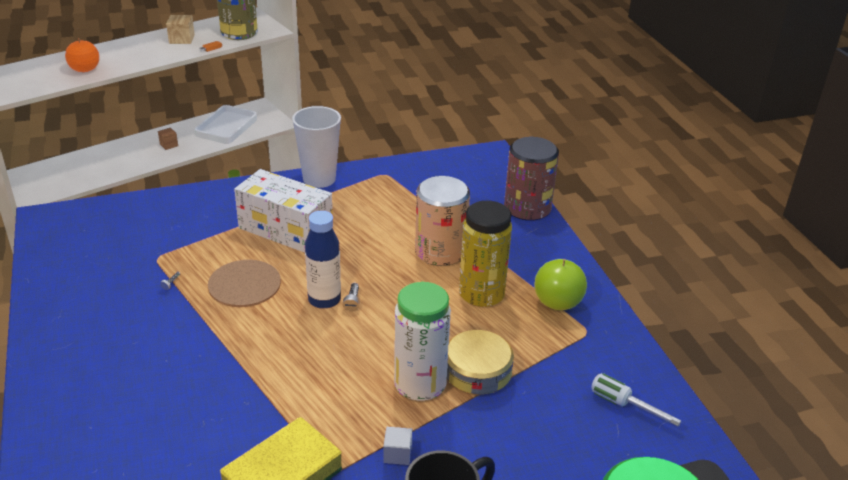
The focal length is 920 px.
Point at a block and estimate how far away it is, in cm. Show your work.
Position in the image: (397, 445)
Edges: (396, 463), (398, 428)
Size in the image = √((398 − 396)² + (463 − 428)²) = 35 px
Physical size ≈ 3.9 cm
Distance from the camera = focal length × physical size / size in the image = 920 × 3.9 / 35 = 102.5 cm
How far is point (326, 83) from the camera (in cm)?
306.3
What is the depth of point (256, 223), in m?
1.342
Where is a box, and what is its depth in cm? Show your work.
Position in the image: (279, 207)
Edges: (271, 239), (290, 180)
Size in the image = √((290 − 271)² + (239 − 180)²) = 62 px
Physical size ≈ 9.2 cm
Distance from the camera = focal length × physical size / size in the image = 920 × 9.2 / 62 = 136.5 cm
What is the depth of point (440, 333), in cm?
103.7
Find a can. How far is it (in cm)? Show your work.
Position in the image: (440, 220)
Edges: (441, 265), (443, 176)
Size in the image = √((443 − 441)² + (265 − 176)²) = 89 px
Physical size ≈ 12.6 cm
Distance from the camera = focal length × physical size / size in the image = 920 × 12.6 / 89 = 130.2 cm
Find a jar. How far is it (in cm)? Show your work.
Position in the image: (485, 253)
Edges: (481, 306), (489, 200)
Size in the image = √((489 − 481)² + (306 − 200)²) = 106 px
Physical size ≈ 14.6 cm
Distance from the camera = focal length × physical size / size in the image = 920 × 14.6 / 106 = 126.7 cm
